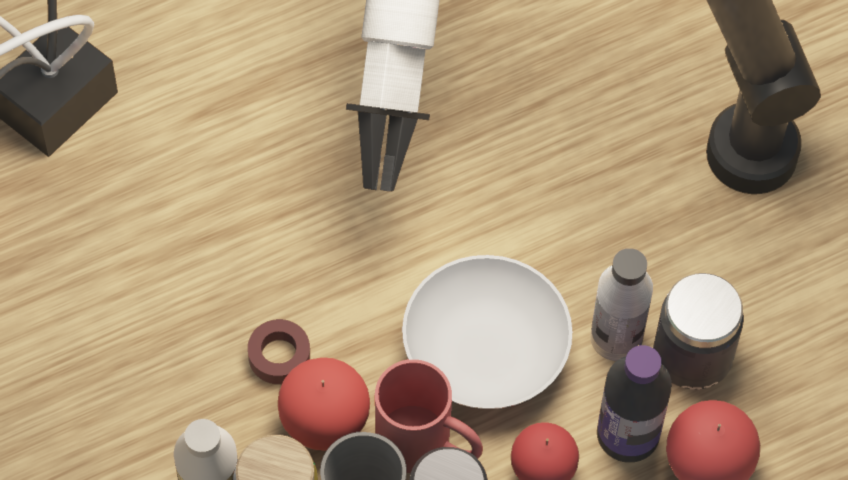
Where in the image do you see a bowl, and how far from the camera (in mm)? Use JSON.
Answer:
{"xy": [489, 329], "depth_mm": 2360}

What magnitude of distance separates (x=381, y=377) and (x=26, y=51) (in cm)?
48.5

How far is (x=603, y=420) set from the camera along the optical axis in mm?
2267

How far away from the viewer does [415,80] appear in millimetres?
2292

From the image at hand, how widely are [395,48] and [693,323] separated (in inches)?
13.97

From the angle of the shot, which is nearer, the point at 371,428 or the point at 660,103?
the point at 371,428

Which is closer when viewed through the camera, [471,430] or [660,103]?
[471,430]

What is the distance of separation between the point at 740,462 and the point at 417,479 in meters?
0.289

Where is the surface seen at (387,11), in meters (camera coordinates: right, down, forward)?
(-0.032, -0.199, 2.256)

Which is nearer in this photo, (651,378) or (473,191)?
(651,378)

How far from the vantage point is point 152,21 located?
251.4 centimetres

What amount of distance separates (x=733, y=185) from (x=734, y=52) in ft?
0.708

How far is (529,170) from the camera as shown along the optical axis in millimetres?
2443

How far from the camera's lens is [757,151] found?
7.858 feet

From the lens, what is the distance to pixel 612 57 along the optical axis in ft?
8.211

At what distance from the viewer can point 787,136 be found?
2.424 m

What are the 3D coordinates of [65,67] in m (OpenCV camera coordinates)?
(-0.335, -0.161, 2.415)

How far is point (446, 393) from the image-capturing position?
2.248 metres
